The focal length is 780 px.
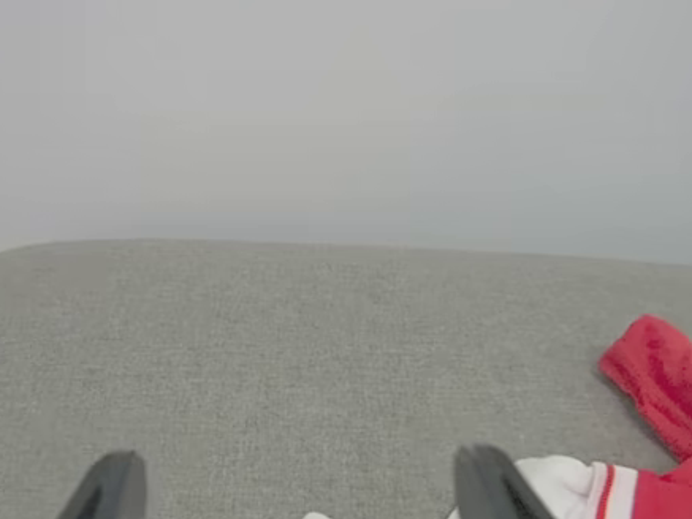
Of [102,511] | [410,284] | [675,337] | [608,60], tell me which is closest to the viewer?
[102,511]

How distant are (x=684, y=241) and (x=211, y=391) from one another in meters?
0.47

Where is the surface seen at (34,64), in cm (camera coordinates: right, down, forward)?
(-22.9, -14.3, 57.6)

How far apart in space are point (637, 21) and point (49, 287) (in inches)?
17.27

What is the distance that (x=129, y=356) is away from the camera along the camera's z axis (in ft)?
1.30

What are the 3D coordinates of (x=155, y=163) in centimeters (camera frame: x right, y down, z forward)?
(-15.1, -7.5, 62.0)

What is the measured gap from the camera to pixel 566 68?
1.950 feet

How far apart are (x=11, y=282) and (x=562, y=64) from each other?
16.24 inches

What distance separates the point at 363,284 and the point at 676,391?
0.19 metres

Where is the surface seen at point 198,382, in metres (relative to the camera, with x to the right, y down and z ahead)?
(-0.073, 0.060, 0.377)

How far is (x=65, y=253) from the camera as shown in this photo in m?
0.51

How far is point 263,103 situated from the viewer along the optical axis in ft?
1.97

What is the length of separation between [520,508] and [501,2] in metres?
0.53

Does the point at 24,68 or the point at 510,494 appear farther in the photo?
the point at 24,68

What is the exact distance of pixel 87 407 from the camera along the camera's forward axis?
35.9 cm

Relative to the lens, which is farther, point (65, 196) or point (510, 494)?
point (65, 196)

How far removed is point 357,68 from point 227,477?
360 mm

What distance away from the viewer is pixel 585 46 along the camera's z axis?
586 mm

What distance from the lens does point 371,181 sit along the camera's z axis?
635 mm

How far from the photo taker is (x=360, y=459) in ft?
1.08

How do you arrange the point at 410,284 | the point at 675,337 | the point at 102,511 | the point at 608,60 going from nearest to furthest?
1. the point at 102,511
2. the point at 675,337
3. the point at 410,284
4. the point at 608,60

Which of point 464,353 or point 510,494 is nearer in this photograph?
point 510,494

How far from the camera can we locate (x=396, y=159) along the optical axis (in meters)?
0.63
